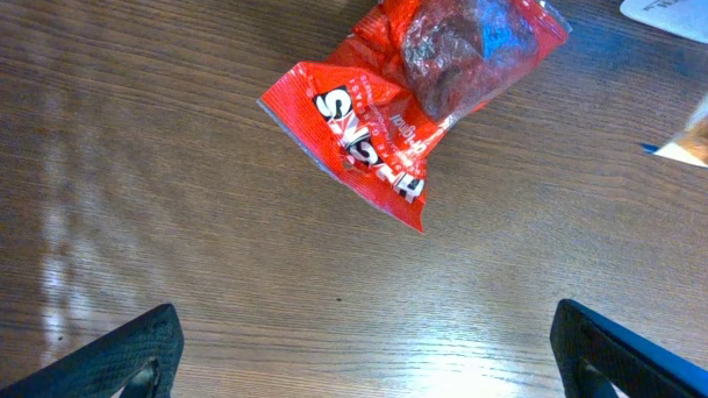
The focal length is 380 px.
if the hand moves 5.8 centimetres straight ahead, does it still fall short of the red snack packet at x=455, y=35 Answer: yes
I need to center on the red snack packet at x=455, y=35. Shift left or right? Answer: right
